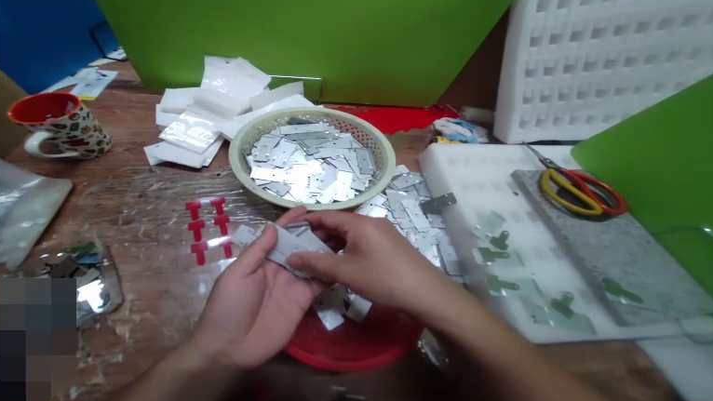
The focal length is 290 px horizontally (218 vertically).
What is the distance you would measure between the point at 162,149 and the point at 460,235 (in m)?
0.475

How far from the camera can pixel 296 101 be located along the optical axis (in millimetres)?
502

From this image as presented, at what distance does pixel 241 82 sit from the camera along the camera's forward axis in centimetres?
44.1

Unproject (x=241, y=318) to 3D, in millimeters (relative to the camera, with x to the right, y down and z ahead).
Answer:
(-86, 112, 239)

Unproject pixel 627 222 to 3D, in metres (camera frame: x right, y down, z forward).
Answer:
(0.364, 0.031, 0.473)

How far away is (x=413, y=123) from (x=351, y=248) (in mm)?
473

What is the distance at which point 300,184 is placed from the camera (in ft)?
1.356

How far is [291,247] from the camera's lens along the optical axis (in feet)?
0.941

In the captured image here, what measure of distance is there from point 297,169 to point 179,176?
19.2cm

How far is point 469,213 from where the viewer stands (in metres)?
0.444

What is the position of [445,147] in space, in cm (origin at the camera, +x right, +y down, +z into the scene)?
(15.0, -11.8, 50.5)

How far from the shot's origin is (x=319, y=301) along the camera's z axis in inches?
15.48

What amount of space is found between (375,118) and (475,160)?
228 millimetres

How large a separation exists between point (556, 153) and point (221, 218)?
578 mm

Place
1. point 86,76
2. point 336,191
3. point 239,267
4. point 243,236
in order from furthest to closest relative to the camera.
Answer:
point 86,76
point 336,191
point 243,236
point 239,267

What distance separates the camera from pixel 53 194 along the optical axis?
35.7 cm

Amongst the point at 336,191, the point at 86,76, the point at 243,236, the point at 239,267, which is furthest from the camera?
the point at 86,76

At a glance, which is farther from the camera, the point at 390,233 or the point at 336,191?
the point at 336,191

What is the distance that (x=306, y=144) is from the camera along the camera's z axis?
0.439 meters

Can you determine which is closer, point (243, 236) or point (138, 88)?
point (243, 236)

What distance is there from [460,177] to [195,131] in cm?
43.6

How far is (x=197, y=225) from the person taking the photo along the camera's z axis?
1.328 ft
